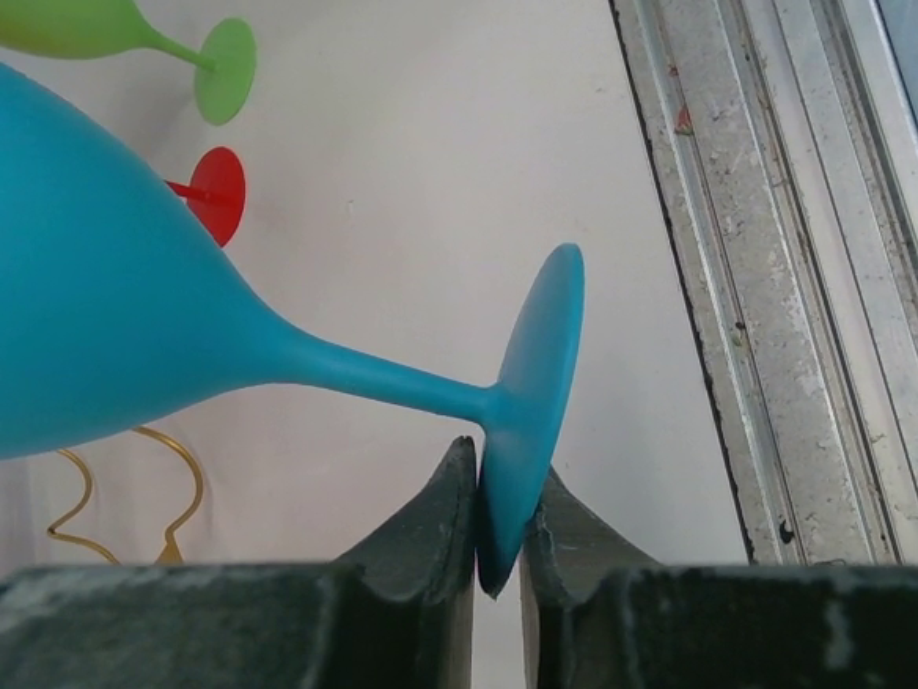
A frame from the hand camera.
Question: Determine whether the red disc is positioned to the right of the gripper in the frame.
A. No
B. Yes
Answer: A

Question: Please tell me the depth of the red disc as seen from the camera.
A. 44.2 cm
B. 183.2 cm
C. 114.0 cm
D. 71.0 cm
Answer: A

